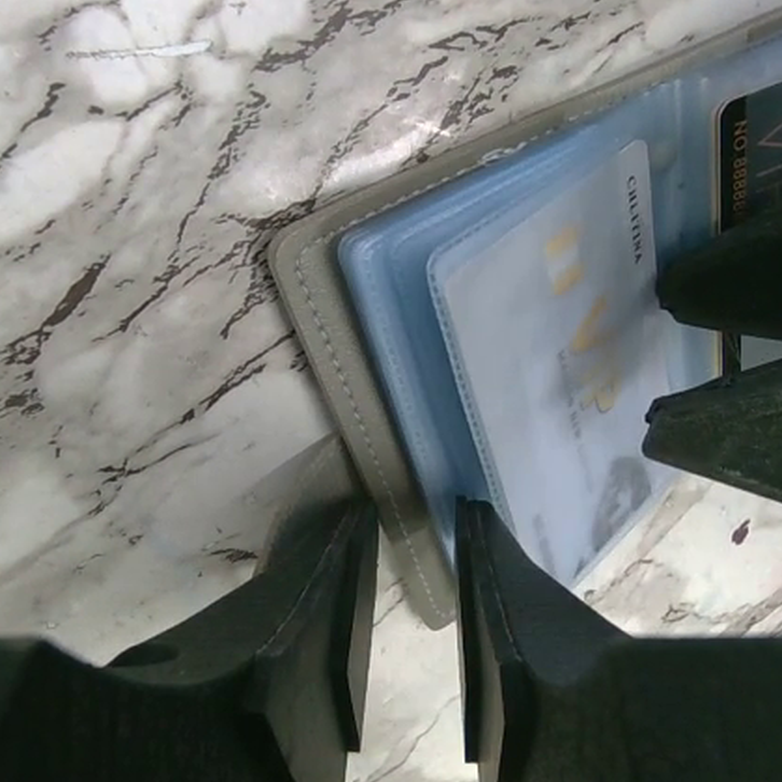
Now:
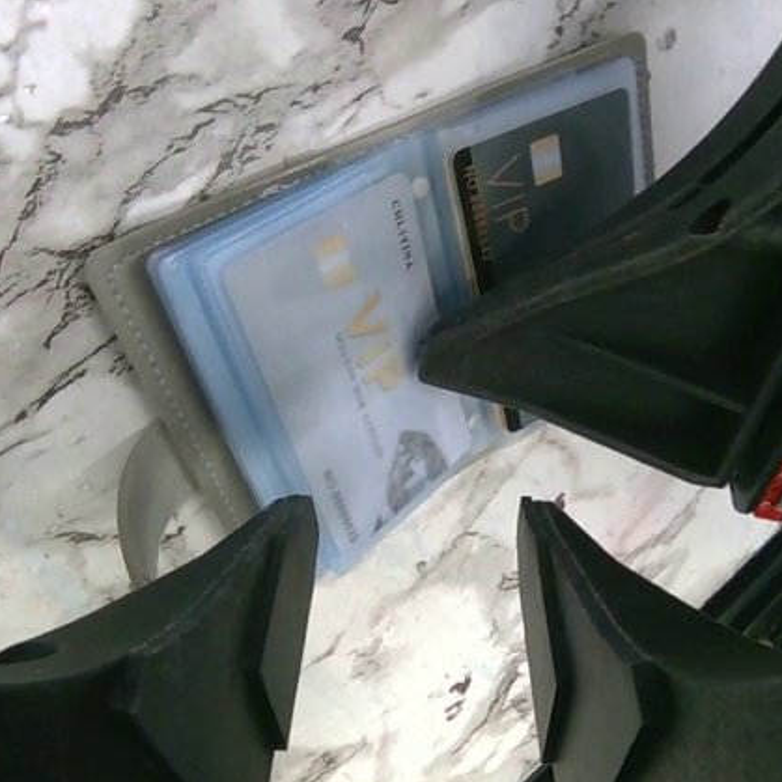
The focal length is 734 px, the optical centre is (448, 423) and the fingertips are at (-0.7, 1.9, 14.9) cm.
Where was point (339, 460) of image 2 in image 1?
[550, 500]
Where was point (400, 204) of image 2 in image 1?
[636, 181]
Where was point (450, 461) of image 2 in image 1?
[654, 488]
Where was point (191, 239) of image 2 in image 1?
[393, 219]
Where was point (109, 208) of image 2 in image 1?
[312, 167]
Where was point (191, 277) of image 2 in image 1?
[387, 267]
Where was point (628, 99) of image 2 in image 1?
out of view
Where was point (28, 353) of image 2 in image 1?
[203, 343]
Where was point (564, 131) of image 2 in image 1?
out of view
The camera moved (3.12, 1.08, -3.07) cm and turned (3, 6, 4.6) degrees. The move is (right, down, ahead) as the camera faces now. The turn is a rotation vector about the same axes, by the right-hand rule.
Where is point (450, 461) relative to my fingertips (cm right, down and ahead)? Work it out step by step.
Same point in image 1: (654, 488)
Lens distortion: small
Corrected for the turn = (654, 488) rotated by (-3, -6, -4.6) degrees = (580, 512)
Shift in x = 580 − 450 = 130 px
Pixels from centre = 580 − 448 = 132 px
Depth = (focal length × move right − pixels from centre × move ahead) ÷ shift = (734 × 3.12 − 132 × (-3.07)) ÷ 130 = (2290.08 − (-405.24)) ÷ 130 = 2695.32 ÷ 130 = 20.7 cm
Right of the camera = (x − centre x) × depth ÷ focal length = (450 − 448) × 20.7 ÷ 734 = 0.1 cm
Down from the camera = (y − centre y) × depth ÷ focal length = (461 − 423) × 20.7 ÷ 734 = 1.1 cm
Offset = (right, down, depth) − fingertips = (0.1, 1.1, 20.7) − (-0.7, 1.9, 14.9) = (0.8, -0.8, 5.8) cm
Is that point where the fingertips would close? no
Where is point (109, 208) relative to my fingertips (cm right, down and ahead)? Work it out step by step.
Same point in image 1: (312, 167)
Lens distortion: small
Corrected for the turn = (312, 167) rotated by (-3, -6, -4.6) degrees = (215, 218)
Shift in x = 215 − 109 = 106 px
Pixels from centre = 215 − 448 = -233 px
Depth = (focal length × move right − pixels from centre × move ahead) ÷ shift = (734 × 3.12 − (-233) × (-3.07)) ÷ 106 = (2290.08 − 715.31) ÷ 106 = 1574.77 ÷ 106 = 14.9 cm
Right of the camera = (x − centre x) × depth ÷ focal length = (109 − 448) × 14.9 ÷ 734 = -6.9 cm
Down from the camera = (y − centre y) × depth ÷ focal length = (208 − 423) × 14.9 ÷ 734 = -4.4 cm
Offset = (right, down, depth) − fingertips = (-6.9, -4.4, 14.9) − (-0.7, 1.9, 14.9) = (-6.2, -6.3, 0.0) cm
Is that point where the fingertips would close? no
